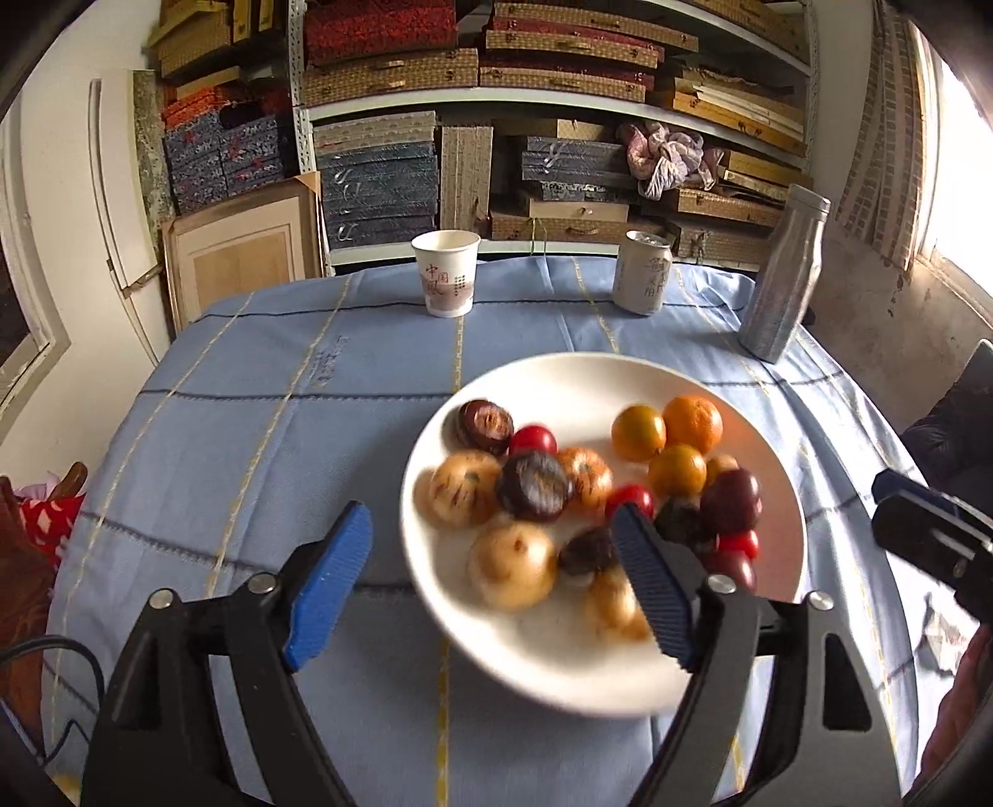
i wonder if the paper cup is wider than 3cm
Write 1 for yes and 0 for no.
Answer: 1
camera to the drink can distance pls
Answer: about 38.4cm
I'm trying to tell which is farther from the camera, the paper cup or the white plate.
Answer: the paper cup
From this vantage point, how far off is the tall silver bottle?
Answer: about 30.5cm
